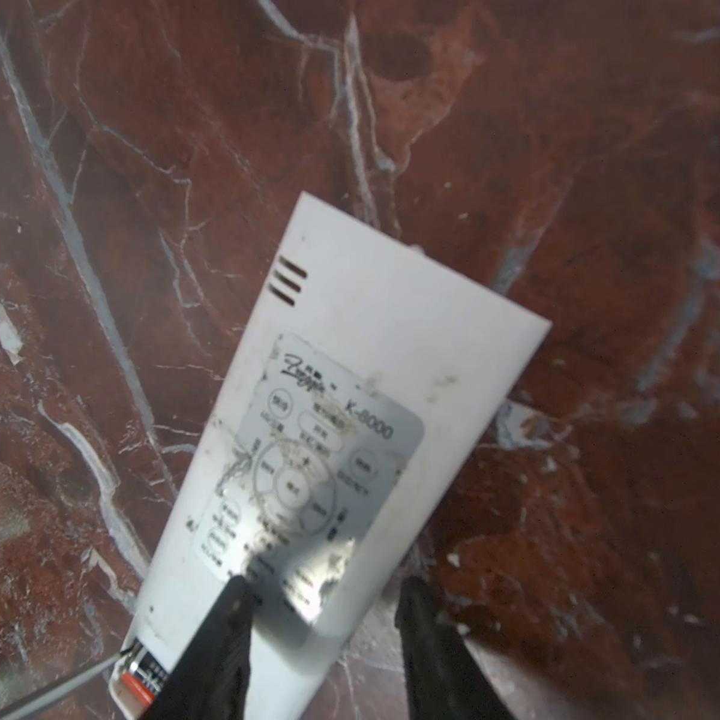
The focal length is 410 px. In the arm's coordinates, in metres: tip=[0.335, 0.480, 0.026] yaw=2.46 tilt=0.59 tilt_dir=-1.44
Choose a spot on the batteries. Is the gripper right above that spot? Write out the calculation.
Batteries: at (137, 677)
Going straight down, the gripper lands at: (317, 594)
Error right in the image ≈ -0.057 m
Error up in the image ≈ -0.038 m
Image right, in the arm's axes = (cos(yaw), sin(yaw)) = (cos(2.46), sin(2.46)) = (-0.777, 0.630)
Image up, in the arm's axes = (-sin(yaw), cos(yaw)) = (-0.630, -0.777)
Move = error right × image right + error up × image up = -0.057 × (-0.777, 0.630) + (-0.038) × (-0.630, -0.777) = (0.068, -0.006) m
New position = tip + move = (0.335, 0.480) + (0.068, -0.006) = (0.403, 0.474) m
Length of the move = √(0.068² + (-0.006)²) = 0.068 m
Lined up (within 0.02 m)? 0.068 ≥ 0.02, so no
